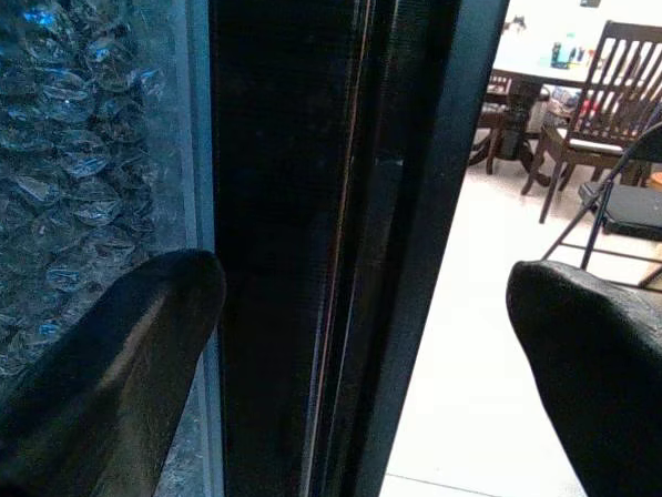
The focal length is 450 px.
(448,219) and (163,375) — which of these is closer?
(163,375)

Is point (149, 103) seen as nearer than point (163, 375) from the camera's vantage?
No

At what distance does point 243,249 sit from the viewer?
11.4 centimetres

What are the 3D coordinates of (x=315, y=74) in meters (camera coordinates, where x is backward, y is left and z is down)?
(-0.097, 0.003, -0.037)

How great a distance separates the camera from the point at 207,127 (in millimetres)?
98

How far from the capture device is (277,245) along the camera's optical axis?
11.5 centimetres

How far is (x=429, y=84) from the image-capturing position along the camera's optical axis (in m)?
0.112

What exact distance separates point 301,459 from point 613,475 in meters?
0.120

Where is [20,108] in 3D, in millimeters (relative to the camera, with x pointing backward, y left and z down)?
(-91, 63, -29)

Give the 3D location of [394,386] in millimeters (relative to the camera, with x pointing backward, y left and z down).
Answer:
(-168, -24, 51)

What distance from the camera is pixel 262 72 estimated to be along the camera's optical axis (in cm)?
9.5

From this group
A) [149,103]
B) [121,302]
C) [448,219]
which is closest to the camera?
[121,302]

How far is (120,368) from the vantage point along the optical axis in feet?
0.193

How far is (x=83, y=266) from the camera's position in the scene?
112 millimetres

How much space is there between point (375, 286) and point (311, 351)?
28 millimetres

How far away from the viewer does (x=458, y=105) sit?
0.115 m

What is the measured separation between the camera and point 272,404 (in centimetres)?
14.8

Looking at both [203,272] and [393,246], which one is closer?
[203,272]

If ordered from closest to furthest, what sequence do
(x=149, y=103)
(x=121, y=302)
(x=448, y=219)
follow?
(x=121, y=302), (x=149, y=103), (x=448, y=219)

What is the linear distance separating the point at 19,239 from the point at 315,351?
83 millimetres

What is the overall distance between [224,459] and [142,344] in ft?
0.382

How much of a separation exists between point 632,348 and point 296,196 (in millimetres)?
73

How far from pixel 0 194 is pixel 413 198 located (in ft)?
0.329
